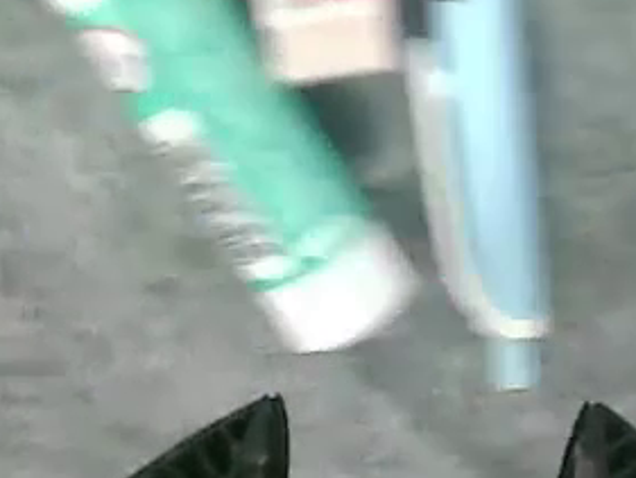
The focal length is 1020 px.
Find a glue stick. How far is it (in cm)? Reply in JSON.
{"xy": [200, 105], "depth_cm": 14.4}
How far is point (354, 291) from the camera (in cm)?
15.9
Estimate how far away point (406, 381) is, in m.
0.176
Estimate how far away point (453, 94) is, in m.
0.156
